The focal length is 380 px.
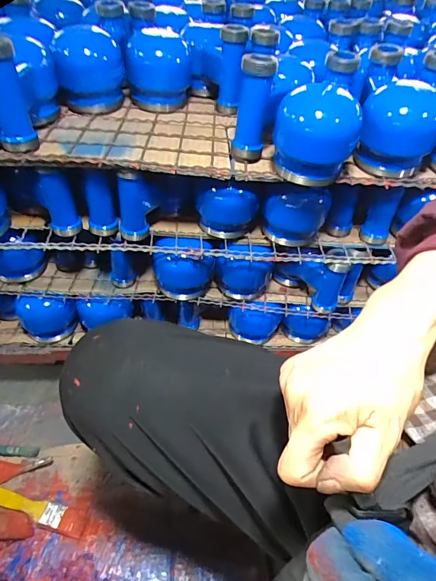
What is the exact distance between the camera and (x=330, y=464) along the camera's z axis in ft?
0.710

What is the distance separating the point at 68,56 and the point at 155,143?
0.522ft

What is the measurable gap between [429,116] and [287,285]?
325mm

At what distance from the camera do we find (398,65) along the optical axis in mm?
493

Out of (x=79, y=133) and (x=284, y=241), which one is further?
(x=284, y=241)

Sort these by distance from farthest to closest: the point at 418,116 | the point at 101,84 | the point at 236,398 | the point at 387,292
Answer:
1. the point at 101,84
2. the point at 418,116
3. the point at 236,398
4. the point at 387,292

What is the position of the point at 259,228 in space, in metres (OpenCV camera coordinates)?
(0.064, -0.094, 0.586)

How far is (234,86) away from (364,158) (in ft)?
0.737

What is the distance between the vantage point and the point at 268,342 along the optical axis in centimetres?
72.4

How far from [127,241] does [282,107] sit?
26.6cm

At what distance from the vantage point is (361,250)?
22.94 inches

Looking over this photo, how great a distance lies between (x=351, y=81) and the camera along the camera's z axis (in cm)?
47.8

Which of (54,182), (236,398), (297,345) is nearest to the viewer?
(236,398)

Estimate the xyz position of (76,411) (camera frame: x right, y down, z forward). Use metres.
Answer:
(-0.115, 0.098, 0.312)

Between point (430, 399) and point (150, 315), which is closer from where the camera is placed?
point (430, 399)

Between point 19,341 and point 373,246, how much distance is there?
61.3cm

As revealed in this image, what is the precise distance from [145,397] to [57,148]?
0.335 m

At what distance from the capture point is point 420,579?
18.2 cm

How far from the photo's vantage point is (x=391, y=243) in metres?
0.591

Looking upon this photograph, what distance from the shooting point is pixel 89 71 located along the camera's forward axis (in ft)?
1.706

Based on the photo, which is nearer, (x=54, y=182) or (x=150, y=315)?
(x=54, y=182)

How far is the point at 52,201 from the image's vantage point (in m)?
0.506

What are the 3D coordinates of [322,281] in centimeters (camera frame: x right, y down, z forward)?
(16.5, -1.5, 60.5)
